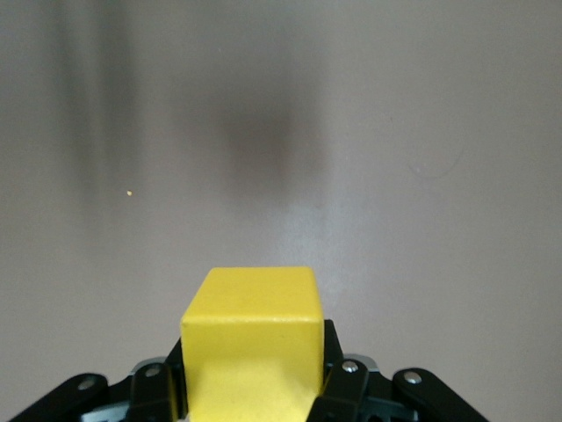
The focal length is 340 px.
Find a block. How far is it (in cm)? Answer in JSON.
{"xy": [252, 323], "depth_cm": 11.3}
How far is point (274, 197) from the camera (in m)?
0.34
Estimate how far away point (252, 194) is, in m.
0.34
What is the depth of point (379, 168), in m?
0.34
